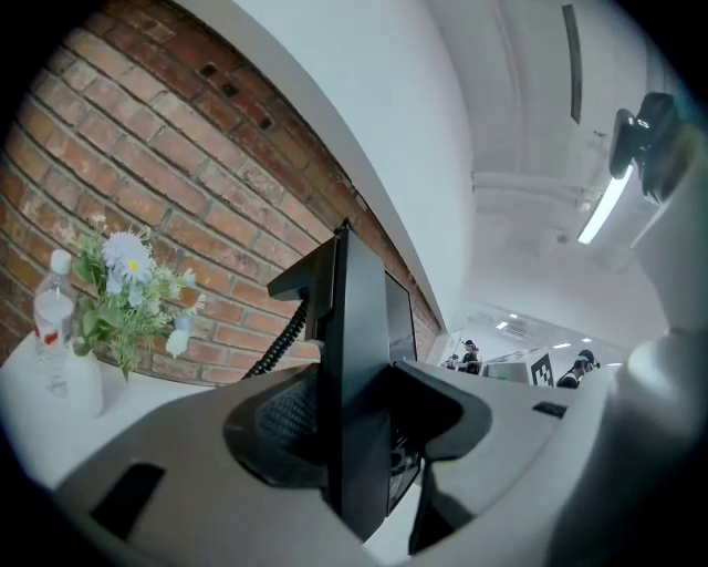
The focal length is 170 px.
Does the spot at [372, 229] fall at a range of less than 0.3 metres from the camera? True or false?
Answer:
False.
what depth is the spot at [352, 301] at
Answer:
It's about 8.6 centimetres away.
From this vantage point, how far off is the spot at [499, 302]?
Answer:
Estimated at 233.7 centimetres.
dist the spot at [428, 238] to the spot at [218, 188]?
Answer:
Somewhere around 78.2 centimetres.
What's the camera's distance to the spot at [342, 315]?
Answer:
Depth: 8.1 centimetres.
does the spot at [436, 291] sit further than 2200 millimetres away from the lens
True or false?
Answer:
False.
